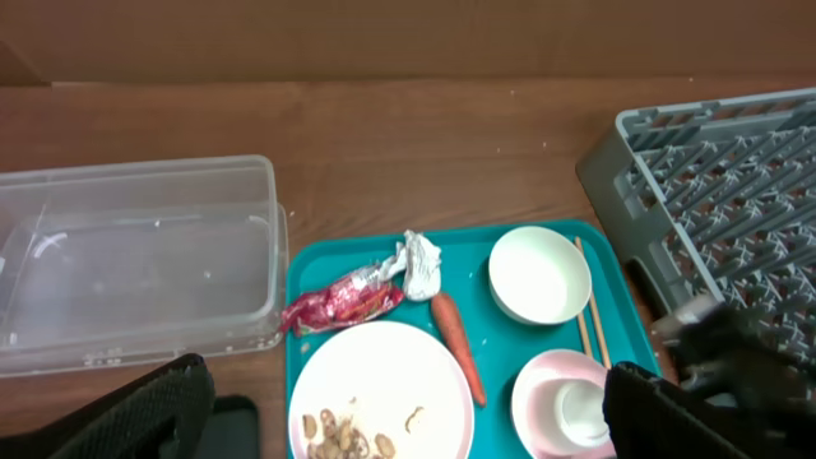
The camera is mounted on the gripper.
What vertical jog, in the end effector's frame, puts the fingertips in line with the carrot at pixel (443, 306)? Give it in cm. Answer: Down by 21.1 cm.
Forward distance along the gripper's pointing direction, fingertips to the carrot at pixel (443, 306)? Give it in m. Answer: Around 0.313 m.
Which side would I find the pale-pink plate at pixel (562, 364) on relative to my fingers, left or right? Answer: Right.
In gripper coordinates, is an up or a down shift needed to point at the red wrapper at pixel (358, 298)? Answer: Down.
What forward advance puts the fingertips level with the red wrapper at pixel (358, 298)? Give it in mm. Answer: Around 320 mm.
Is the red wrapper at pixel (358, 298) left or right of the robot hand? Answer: Left.
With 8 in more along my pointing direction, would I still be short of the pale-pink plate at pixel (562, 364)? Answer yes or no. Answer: Yes.
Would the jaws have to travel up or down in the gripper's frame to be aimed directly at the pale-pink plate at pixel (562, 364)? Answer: Down.
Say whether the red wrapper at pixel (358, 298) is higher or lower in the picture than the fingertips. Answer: Higher.
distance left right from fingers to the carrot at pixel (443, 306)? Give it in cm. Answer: Right by 3.8 cm.
